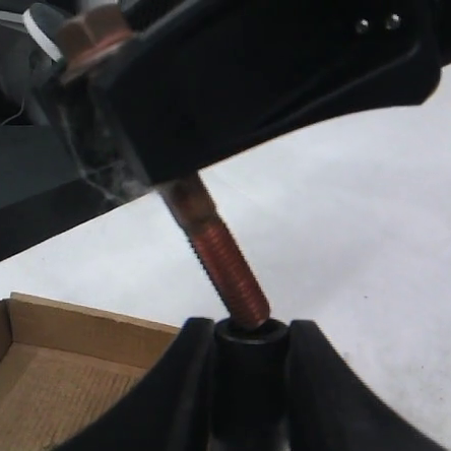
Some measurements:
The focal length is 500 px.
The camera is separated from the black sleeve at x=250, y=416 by 10.5 cm.
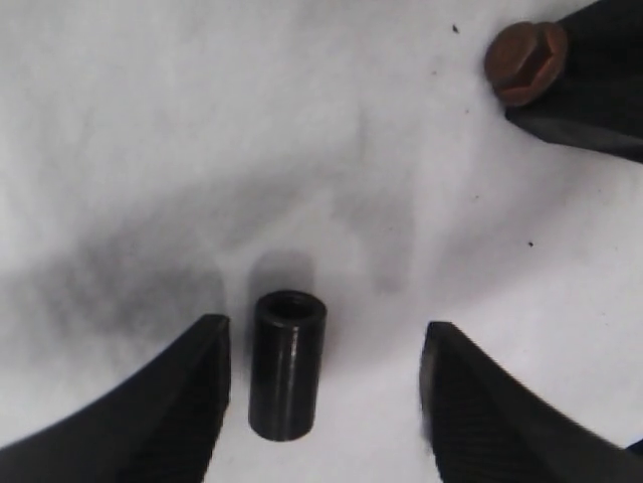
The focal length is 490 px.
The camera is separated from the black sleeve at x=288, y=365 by 11.1 cm.
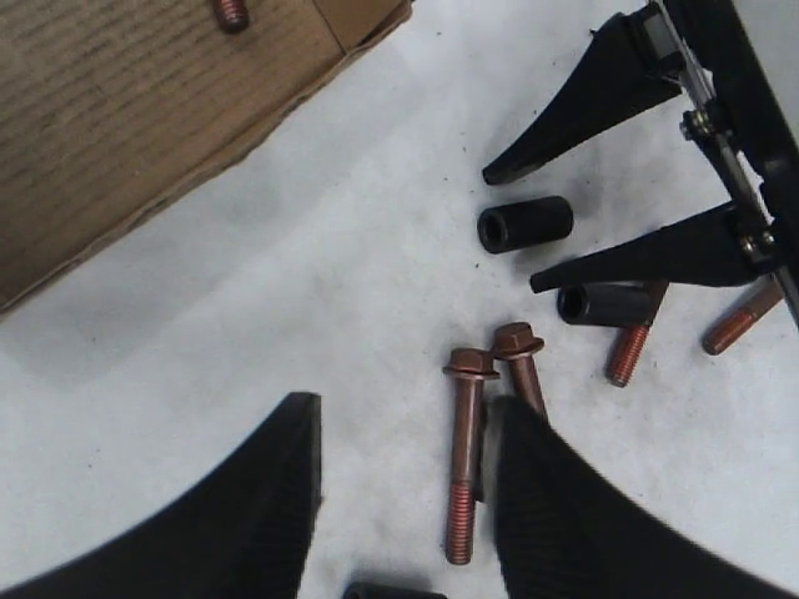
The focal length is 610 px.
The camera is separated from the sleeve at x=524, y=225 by 22.4 cm.
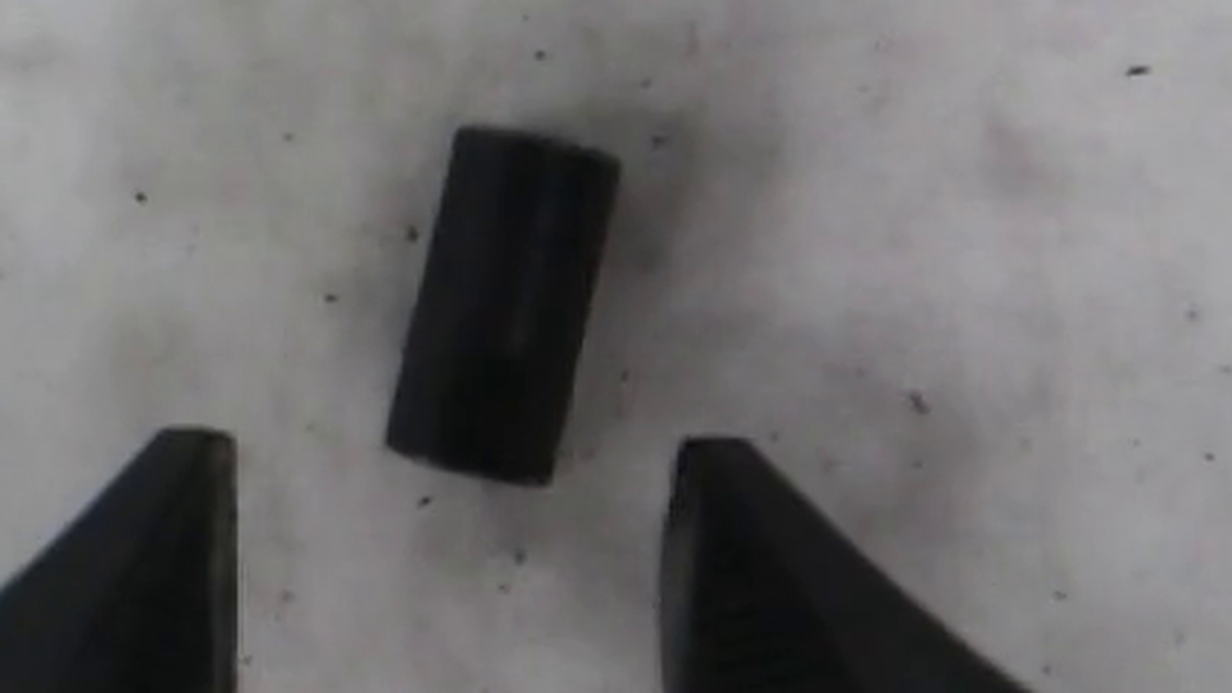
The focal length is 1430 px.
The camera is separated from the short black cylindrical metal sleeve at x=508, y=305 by 13.9 cm.
